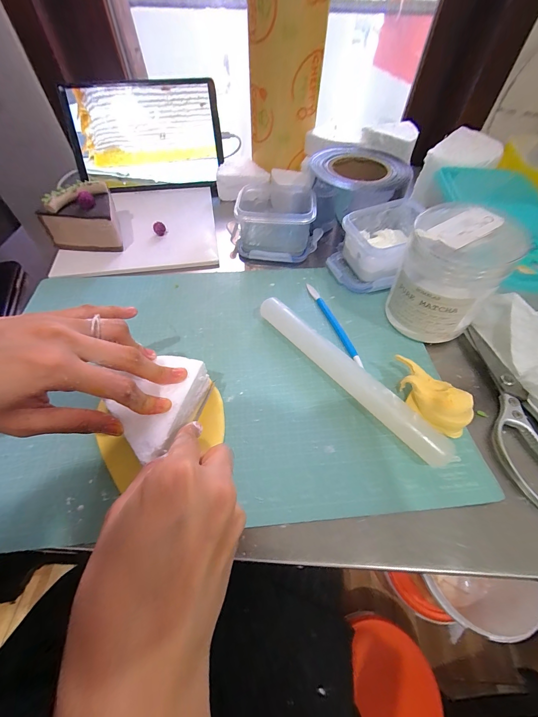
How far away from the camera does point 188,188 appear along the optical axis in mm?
493

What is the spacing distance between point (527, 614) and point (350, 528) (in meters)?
0.57

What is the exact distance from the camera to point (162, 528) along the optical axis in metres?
0.12

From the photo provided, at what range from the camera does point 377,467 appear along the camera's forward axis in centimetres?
23.7

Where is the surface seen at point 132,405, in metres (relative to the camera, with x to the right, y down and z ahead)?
(-0.092, 0.032, 0.191)

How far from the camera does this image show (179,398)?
0.21m

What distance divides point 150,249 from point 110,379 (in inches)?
11.37

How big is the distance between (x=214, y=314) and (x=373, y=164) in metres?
0.32

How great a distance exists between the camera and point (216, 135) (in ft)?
1.57

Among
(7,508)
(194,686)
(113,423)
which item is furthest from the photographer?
(7,508)

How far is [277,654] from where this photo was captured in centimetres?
24.5

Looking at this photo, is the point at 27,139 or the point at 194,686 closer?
the point at 194,686

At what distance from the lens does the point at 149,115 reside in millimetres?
457

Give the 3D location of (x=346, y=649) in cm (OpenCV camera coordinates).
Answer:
(7.2, 27.0, 26.2)

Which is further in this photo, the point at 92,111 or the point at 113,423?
the point at 92,111

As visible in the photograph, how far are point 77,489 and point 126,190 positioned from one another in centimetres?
47.7

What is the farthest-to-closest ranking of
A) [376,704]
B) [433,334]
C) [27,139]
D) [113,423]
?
1. [27,139]
2. [376,704]
3. [433,334]
4. [113,423]

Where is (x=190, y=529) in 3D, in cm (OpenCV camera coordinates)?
(-3.4, 7.4, 12.3)

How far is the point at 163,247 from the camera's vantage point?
39.9 centimetres

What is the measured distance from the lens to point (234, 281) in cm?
36.6

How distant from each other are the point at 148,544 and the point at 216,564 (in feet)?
0.11

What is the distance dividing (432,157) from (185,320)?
435mm

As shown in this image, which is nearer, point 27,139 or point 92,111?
point 92,111
